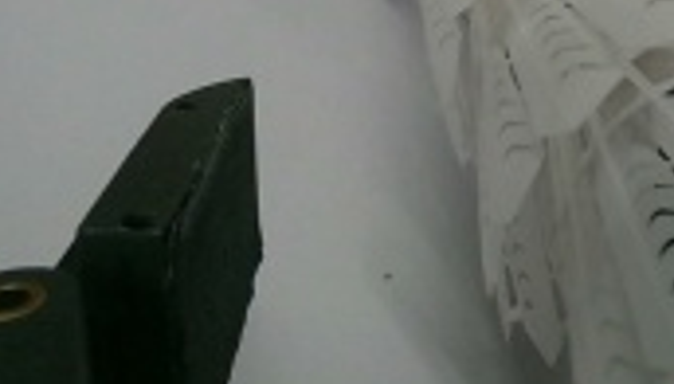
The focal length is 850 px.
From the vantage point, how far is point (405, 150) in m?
0.15

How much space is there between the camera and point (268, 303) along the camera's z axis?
139 mm

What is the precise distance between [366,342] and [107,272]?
69mm

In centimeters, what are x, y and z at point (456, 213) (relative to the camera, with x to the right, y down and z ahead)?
(2.0, 0.3, 14.0)

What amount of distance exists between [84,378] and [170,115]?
0.04m

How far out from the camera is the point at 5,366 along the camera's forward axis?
61 millimetres

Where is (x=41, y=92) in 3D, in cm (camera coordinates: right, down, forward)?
(-5.8, -2.0, 17.0)

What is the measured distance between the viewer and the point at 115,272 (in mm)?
69

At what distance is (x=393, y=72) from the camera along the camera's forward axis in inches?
6.16

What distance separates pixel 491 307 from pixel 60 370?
83mm

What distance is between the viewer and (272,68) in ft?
0.53

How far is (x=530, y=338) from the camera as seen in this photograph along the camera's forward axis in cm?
12.7

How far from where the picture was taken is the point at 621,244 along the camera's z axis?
0.254 feet

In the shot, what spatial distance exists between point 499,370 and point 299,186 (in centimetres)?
4.6

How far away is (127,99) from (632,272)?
11.4cm

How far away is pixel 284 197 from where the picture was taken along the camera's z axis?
0.15 m

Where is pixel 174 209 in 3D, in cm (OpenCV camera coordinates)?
(-1.3, 0.1, 7.2)
